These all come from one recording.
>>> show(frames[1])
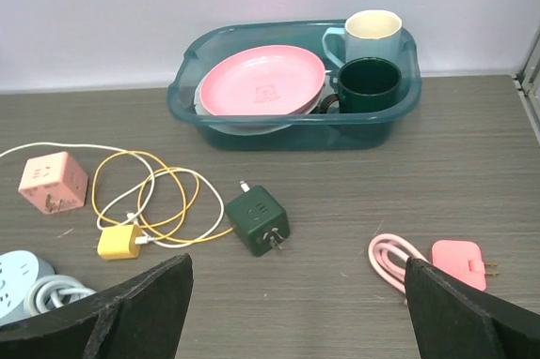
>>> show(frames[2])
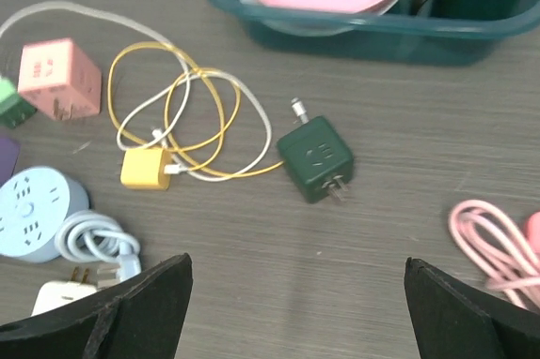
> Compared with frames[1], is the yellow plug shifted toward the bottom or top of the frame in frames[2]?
top
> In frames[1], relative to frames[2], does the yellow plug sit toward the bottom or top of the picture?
bottom
